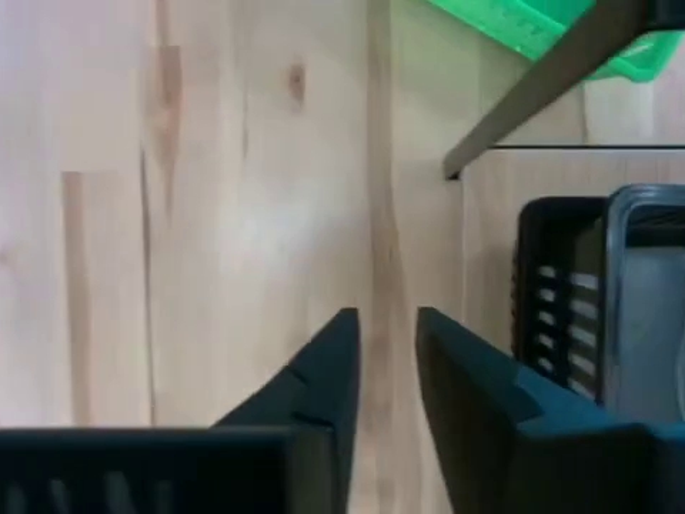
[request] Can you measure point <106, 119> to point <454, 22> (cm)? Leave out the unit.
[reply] 19.4
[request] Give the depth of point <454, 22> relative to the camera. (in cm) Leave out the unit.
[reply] 24.3
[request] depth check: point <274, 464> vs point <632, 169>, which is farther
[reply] point <632, 169>
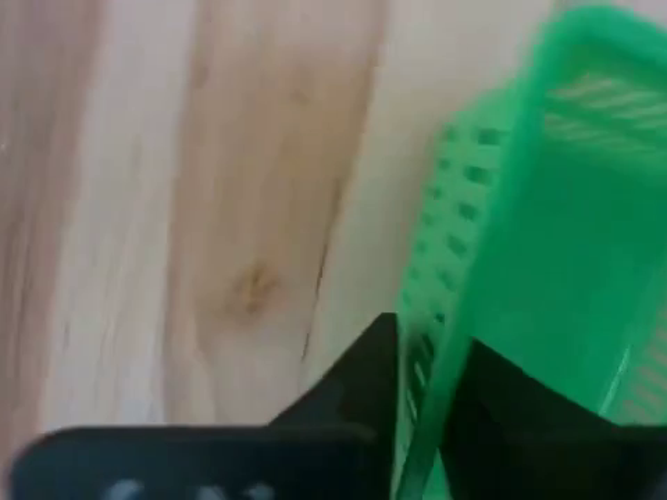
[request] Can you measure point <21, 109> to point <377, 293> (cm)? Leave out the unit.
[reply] 11.5
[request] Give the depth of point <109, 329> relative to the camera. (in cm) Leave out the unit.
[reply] 14.7
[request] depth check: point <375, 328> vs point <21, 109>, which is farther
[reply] point <21, 109>
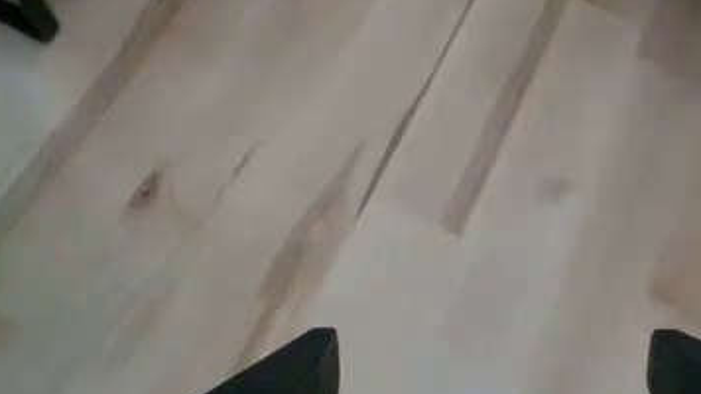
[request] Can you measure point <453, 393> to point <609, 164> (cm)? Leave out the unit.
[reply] 13.8
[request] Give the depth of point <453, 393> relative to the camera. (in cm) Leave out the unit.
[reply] 26.4
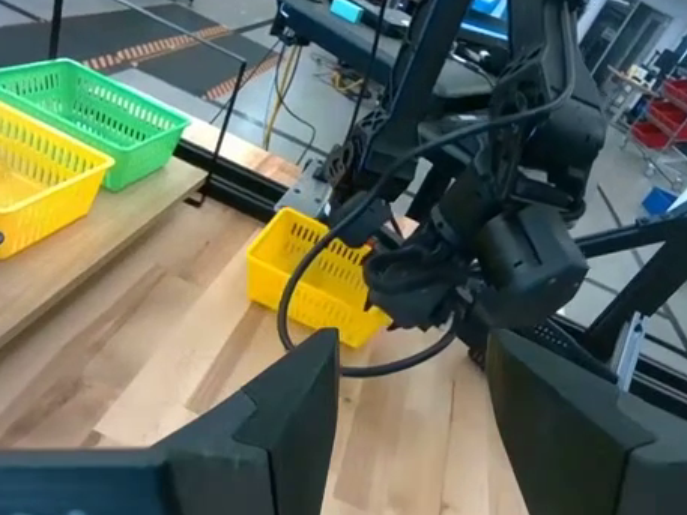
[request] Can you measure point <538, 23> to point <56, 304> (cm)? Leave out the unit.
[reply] 44.2
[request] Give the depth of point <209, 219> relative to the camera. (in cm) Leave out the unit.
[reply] 58.8
